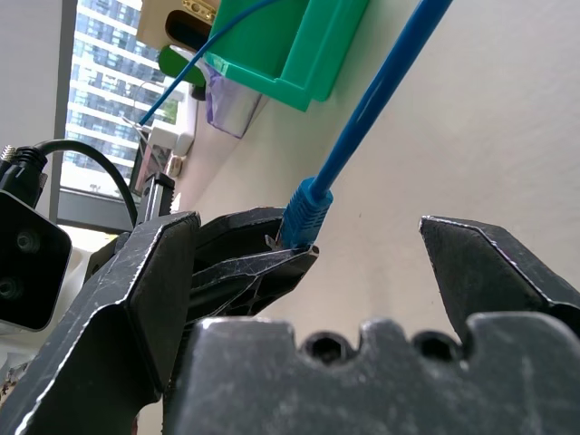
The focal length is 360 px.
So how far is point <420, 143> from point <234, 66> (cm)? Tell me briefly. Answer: I get 14.6 centimetres.
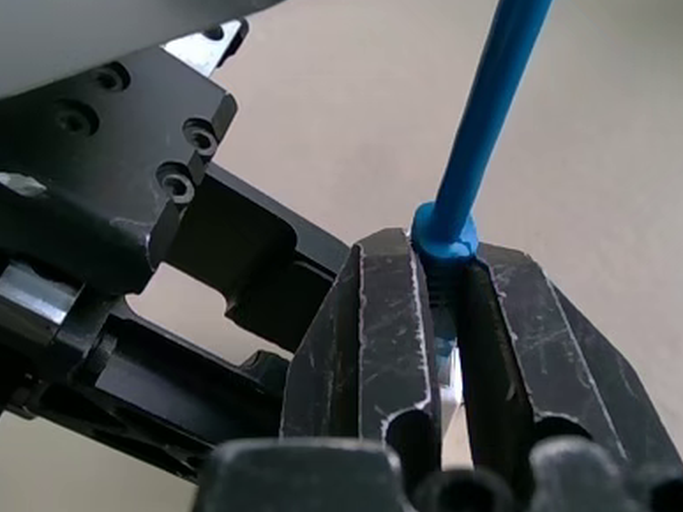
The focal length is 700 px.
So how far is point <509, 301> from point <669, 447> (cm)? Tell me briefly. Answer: I get 2.4 centimetres.
